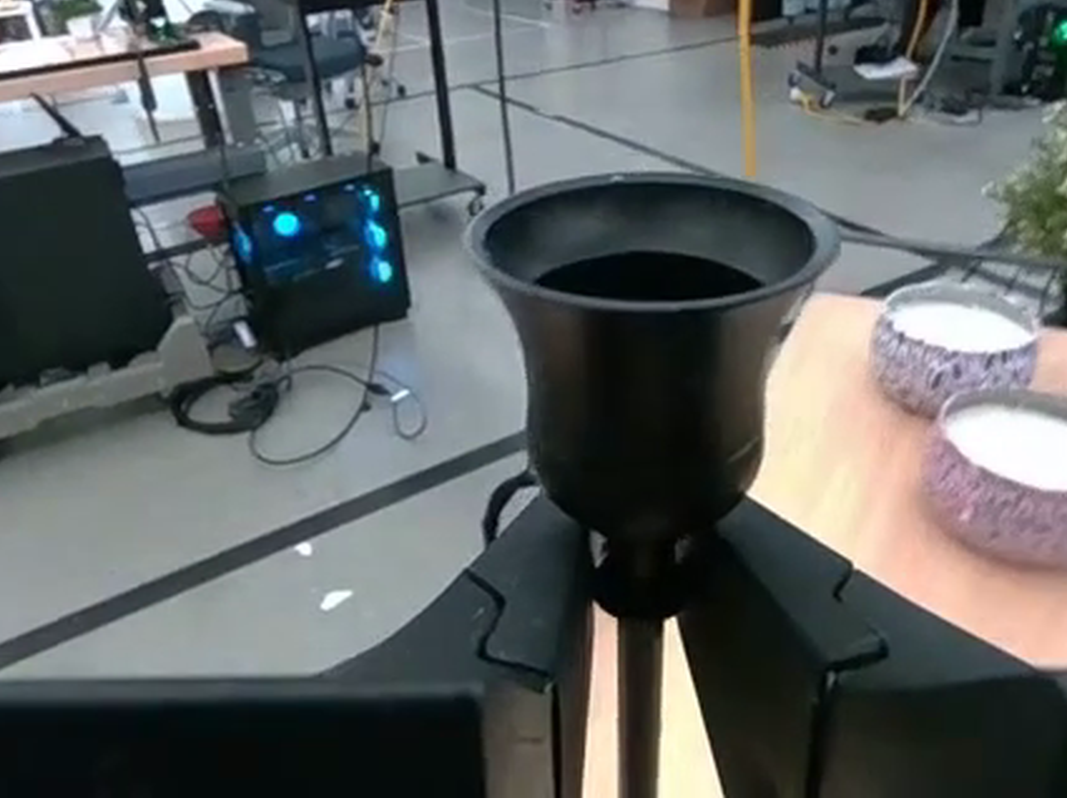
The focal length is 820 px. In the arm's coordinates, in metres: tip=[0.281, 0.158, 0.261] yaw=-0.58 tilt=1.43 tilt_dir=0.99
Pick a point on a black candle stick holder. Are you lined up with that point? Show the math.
Black candle stick holder: pixel (654, 322)
Spot straight below the gripper: (621, 496)
Error right in the picture ≈ -0.001 m
Error up in the picture ≈ -0.024 m, after correcting for the viewing angle (in raw pixels, the point is above the landing spot)
Picture right, in the arm's axes = (cos(yaw), sin(yaw)) = (cos(-0.58), sin(-0.58)) = (0.836, -0.548)
Picture up, in the arm's axes = (-sin(yaw), cos(yaw)) = (0.548, 0.836)
Move = error right × picture right + error up × picture up = -0.001 × (0.836, -0.548) + (-0.024) × (0.548, 0.836) = (-0.014, -0.020) m
Goal = tip + move = (0.281, 0.158) + (-0.014, -0.020) = (0.267, 0.138) m
Distance to move = √((-0.014)² + (-0.020)²) = 0.024 m
Lined up (within 0.02 m)? 0.024 ≥ 0.02, so no
